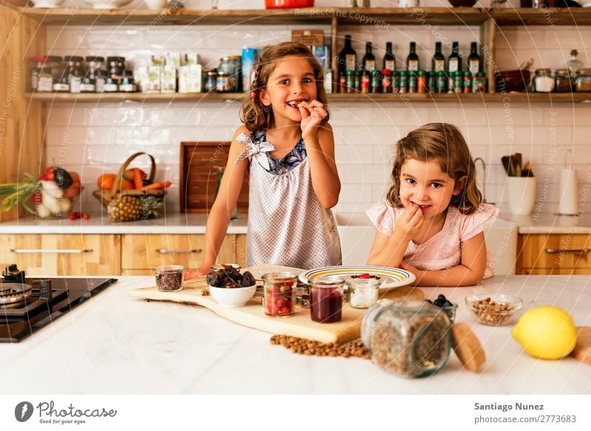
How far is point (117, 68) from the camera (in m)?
3.107
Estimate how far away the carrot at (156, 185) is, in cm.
303.7
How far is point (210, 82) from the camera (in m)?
3.027
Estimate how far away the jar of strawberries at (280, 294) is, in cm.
116.7
